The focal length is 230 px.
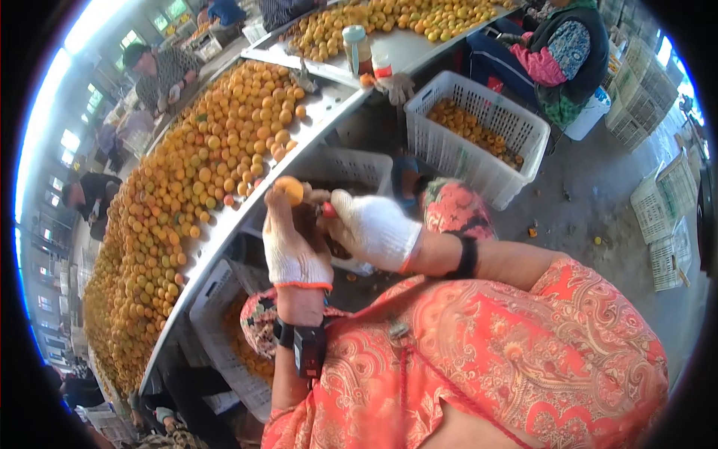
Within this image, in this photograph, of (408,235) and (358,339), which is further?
(408,235)

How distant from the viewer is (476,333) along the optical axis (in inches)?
6.57

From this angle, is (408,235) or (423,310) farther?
(408,235)

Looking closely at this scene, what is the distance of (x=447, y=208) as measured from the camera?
0.474 meters

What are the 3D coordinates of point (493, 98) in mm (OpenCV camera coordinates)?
(532, -510, 751)

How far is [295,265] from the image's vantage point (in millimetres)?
239

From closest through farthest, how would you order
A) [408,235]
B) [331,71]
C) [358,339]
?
[358,339]
[408,235]
[331,71]

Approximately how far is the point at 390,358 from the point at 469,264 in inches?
5.64

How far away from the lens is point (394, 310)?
27.7cm

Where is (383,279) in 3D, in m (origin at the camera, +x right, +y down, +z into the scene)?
(0.064, 0.225, 0.856)

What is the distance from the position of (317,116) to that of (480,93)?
2.257ft

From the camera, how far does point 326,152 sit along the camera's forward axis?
748 mm

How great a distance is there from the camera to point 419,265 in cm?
25.4

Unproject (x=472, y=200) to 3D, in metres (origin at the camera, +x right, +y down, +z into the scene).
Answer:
(0.229, -0.045, 0.458)

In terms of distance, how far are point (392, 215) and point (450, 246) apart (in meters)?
0.078

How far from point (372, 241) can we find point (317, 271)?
73 mm

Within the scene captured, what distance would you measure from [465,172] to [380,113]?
0.630 metres

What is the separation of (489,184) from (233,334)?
1189 mm

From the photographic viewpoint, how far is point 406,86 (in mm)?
600

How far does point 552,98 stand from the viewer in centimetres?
52.1

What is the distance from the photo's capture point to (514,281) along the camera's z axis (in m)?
0.237

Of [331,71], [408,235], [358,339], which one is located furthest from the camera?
[331,71]
